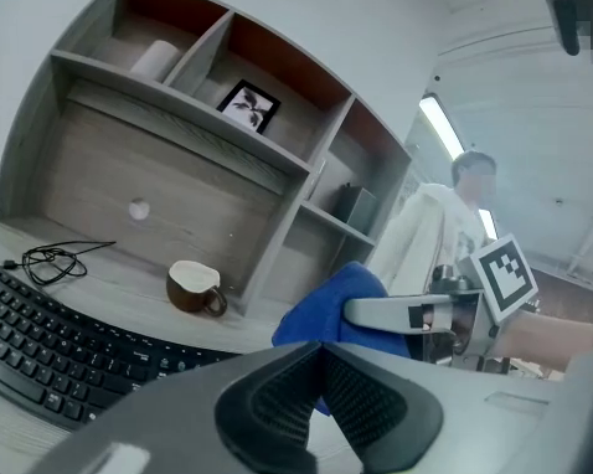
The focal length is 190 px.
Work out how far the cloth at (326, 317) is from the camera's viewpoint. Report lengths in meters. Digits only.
0.174

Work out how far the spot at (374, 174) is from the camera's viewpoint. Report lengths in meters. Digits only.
0.572

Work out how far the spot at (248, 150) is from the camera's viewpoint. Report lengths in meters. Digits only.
0.400

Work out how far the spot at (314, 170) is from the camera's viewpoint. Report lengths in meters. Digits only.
0.365

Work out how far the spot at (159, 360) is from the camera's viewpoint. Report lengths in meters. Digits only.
0.163

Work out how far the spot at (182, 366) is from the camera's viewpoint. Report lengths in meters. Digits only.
0.172

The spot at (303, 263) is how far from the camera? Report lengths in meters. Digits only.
0.560

